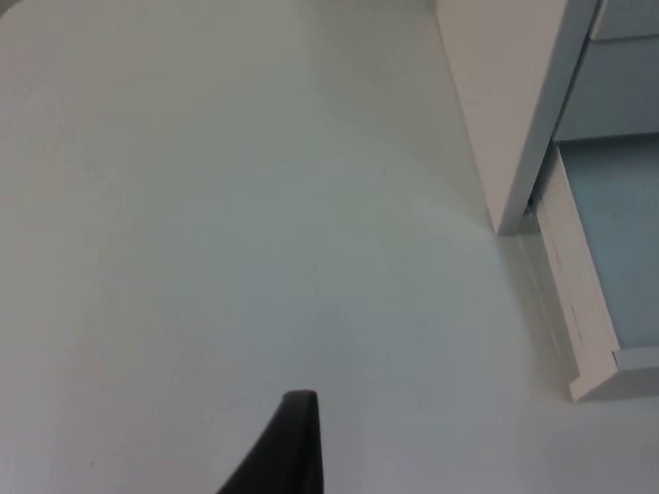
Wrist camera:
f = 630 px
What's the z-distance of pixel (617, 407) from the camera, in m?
Approximately 0.394 metres.
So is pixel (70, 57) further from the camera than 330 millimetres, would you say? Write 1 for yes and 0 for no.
1
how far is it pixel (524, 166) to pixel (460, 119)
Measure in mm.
About 146 millimetres.
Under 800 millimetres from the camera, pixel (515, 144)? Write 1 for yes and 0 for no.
1
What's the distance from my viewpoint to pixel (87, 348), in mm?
Its depth is about 430 millimetres.
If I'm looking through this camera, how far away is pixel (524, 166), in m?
Estimated at 0.400 metres.
